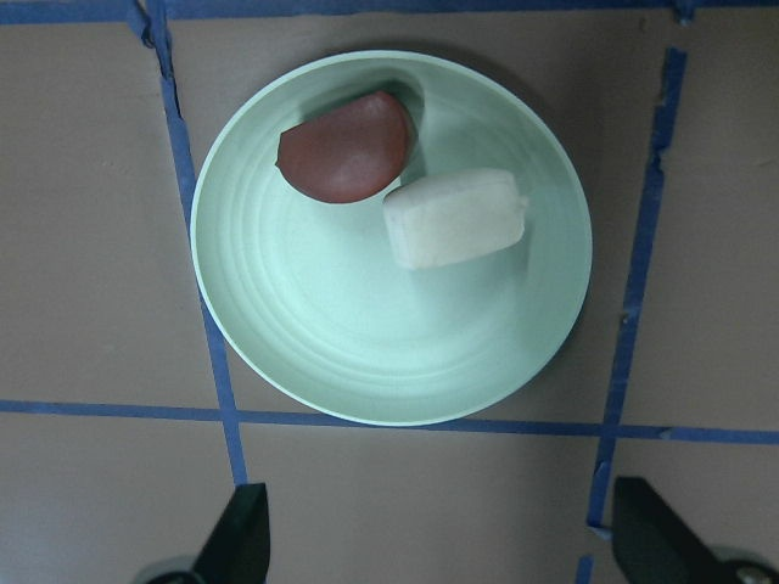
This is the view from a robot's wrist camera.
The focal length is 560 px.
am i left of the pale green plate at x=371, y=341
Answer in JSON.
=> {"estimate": false}
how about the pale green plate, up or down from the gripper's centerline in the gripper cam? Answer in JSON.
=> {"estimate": "up"}
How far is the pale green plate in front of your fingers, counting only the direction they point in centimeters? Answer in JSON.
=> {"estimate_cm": 16.8}
